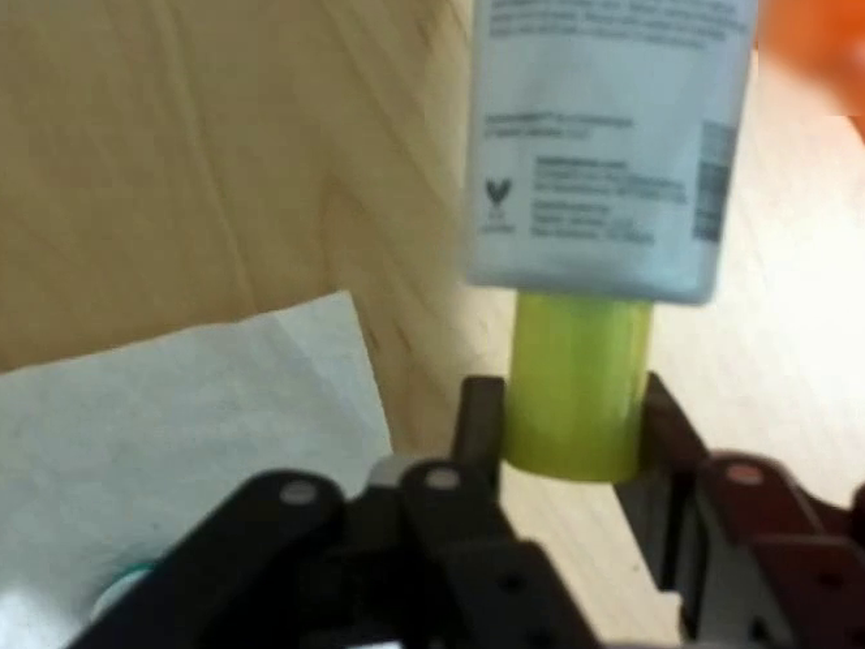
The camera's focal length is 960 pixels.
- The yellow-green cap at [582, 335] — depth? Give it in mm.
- 150 mm
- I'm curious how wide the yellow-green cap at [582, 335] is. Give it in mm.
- 22 mm
